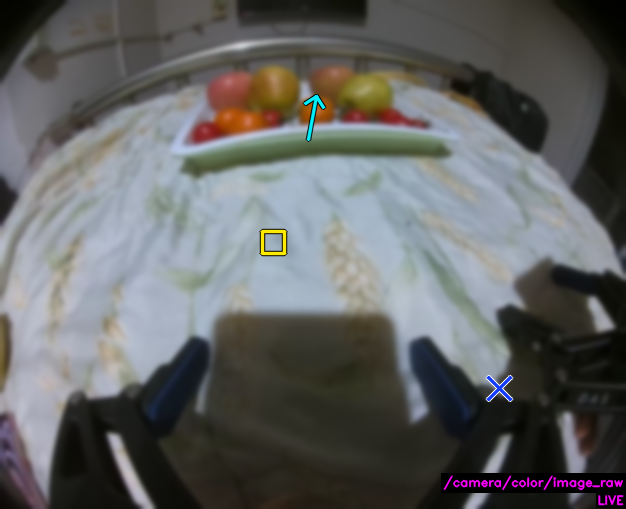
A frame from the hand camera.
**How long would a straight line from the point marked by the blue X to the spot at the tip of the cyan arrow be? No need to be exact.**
Approximately 386 millimeters

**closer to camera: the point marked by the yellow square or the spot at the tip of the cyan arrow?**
The point marked by the yellow square

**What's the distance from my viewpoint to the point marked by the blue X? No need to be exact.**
Approximately 88 millimeters

